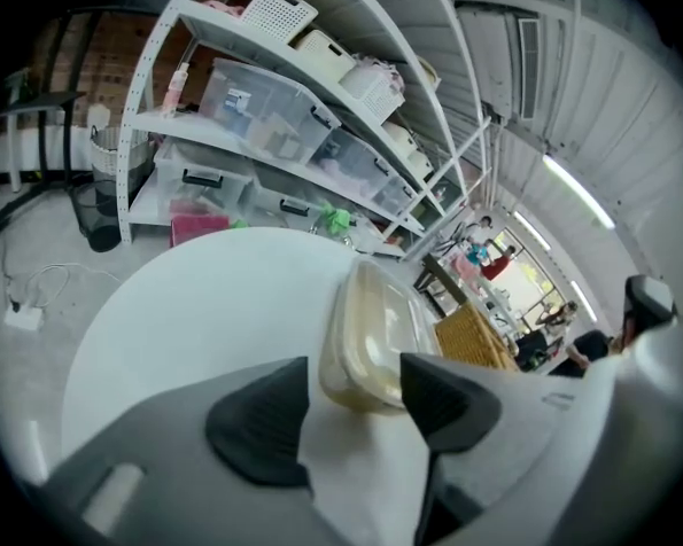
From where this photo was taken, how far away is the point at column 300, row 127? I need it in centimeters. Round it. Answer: About 58 cm
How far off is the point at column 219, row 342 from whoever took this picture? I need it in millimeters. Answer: About 106 mm
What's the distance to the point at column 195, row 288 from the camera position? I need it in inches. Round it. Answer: About 5 in
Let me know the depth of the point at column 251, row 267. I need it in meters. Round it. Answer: About 0.16 m
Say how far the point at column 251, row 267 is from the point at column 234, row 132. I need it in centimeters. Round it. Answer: About 76 cm
